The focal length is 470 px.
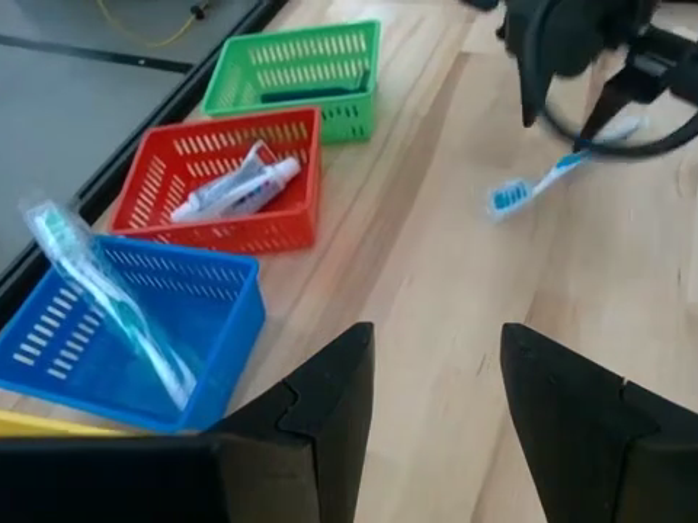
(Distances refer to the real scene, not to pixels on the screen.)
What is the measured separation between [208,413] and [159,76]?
7.544 feet

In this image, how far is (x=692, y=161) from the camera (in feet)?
1.121

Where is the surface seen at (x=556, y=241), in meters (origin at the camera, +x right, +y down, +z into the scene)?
(0.152, -0.014, 0.331)

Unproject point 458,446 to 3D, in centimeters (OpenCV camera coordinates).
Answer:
(6.5, 11.0, 27.1)

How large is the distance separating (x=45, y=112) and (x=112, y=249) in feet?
7.643

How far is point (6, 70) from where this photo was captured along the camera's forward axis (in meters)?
2.542

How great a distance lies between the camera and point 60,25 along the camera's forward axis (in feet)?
8.865

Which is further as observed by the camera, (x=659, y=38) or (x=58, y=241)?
(x=58, y=241)

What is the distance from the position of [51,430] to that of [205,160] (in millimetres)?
244

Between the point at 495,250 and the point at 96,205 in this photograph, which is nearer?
the point at 495,250

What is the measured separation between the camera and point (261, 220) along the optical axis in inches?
13.18

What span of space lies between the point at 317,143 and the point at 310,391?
315mm

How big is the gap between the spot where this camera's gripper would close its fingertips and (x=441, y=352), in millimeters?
206

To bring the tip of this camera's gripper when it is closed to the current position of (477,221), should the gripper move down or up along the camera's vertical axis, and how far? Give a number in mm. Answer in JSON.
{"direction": "up", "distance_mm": 51}

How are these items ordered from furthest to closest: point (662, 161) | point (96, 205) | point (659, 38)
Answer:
point (96, 205), point (662, 161), point (659, 38)

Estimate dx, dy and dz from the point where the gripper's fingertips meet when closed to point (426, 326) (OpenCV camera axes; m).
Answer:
(0.032, 0.024, 0.211)

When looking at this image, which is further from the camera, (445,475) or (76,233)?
(76,233)

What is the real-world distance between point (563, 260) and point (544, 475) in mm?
272

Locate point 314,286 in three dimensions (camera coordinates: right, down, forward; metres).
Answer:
(-0.024, 0.019, 0.357)

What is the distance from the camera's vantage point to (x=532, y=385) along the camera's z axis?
0.272 feet

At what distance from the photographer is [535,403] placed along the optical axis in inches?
3.25

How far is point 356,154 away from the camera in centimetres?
42.6

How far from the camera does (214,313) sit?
1.191ft

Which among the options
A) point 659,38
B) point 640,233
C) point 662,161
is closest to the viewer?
point 659,38

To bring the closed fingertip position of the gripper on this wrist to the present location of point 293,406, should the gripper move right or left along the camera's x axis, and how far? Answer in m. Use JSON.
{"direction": "left", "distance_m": 0.029}

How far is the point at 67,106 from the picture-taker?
2.252 m

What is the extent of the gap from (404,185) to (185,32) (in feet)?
7.989
